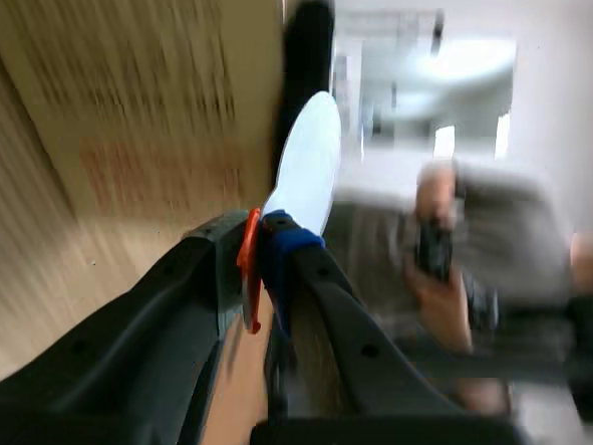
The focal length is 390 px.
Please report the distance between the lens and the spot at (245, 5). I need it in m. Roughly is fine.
0.11 m.
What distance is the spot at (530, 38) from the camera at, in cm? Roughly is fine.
The camera is 208 cm from the spot at (530, 38).
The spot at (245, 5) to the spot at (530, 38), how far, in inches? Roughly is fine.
99 in
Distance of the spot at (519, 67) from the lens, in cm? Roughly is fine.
Approximately 212 cm.
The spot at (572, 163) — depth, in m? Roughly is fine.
About 2.14 m from the camera.
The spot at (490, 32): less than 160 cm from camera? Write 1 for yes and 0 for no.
0
